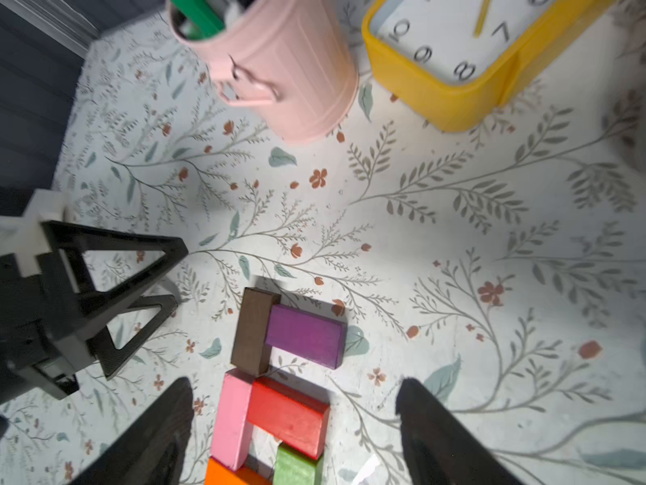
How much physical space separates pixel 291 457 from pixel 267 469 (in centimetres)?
3.9

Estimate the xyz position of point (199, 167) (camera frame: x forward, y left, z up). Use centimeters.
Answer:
(29.1, 13.9, 7.8)

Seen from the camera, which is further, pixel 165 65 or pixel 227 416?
pixel 165 65

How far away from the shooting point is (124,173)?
13.66 inches

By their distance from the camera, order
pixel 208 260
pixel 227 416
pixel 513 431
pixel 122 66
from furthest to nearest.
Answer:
pixel 122 66
pixel 208 260
pixel 227 416
pixel 513 431

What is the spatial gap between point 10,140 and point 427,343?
0.639 meters

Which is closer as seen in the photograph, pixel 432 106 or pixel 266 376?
pixel 432 106

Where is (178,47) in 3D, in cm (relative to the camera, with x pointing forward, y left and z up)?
(34.3, 19.4, 24.3)

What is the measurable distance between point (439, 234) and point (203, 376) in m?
0.232

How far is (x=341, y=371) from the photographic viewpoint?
202mm

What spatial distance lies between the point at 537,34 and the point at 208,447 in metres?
0.351

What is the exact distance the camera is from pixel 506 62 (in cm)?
15.3

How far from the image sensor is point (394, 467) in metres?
0.180

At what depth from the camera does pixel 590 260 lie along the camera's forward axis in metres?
0.161

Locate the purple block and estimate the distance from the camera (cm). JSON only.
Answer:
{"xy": [305, 340], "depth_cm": 20.1}

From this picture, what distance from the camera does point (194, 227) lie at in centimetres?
28.0

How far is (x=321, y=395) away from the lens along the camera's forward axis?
20.5 centimetres

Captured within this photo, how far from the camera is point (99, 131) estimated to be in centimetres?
39.5
